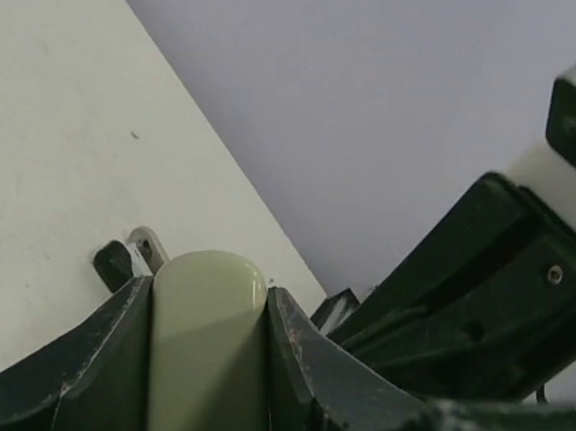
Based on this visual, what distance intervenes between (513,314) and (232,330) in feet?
0.398

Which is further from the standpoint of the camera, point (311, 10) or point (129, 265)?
point (311, 10)

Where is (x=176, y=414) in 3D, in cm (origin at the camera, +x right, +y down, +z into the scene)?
(-2.3, 4.2, 11.5)

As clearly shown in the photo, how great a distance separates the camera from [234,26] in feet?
2.704

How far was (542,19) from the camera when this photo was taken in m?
0.699

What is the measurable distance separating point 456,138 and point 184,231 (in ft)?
1.241

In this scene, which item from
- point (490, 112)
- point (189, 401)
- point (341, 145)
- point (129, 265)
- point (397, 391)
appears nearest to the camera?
point (397, 391)

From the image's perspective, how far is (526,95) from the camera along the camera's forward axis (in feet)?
2.380

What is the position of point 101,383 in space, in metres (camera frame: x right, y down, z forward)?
(-0.029, 0.026, 0.085)

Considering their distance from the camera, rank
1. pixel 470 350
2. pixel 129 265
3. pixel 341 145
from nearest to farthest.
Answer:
pixel 470 350 < pixel 129 265 < pixel 341 145

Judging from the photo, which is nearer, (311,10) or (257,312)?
(257,312)

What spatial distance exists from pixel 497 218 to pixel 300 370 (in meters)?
0.153

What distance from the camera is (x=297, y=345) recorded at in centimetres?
9.9

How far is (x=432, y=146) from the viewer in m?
0.779

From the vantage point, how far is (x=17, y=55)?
58.1 cm

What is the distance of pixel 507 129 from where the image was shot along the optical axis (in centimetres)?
74.2

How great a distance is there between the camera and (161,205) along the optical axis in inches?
25.21

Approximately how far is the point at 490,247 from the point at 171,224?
18.39 inches

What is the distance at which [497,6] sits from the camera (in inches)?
27.94

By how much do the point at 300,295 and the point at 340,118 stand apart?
0.255 m

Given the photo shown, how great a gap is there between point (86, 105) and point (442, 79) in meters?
0.447

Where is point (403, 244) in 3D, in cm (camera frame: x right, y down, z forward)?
(16.2, 4.1, 82.6)

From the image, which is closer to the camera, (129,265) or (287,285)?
(129,265)
